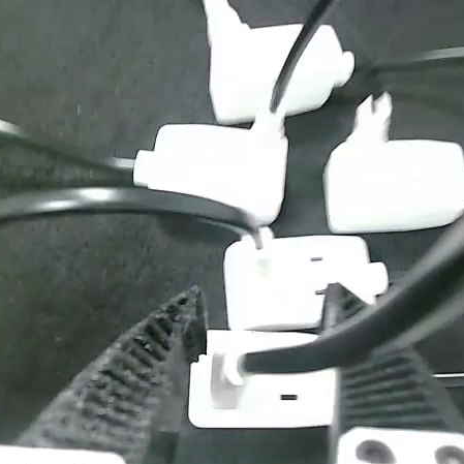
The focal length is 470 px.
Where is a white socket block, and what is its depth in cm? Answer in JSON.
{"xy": [277, 283], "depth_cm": 15.5}
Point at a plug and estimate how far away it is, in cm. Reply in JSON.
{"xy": [398, 185], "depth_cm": 16.5}
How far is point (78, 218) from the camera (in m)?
0.182
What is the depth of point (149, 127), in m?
0.197
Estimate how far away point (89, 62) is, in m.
0.207
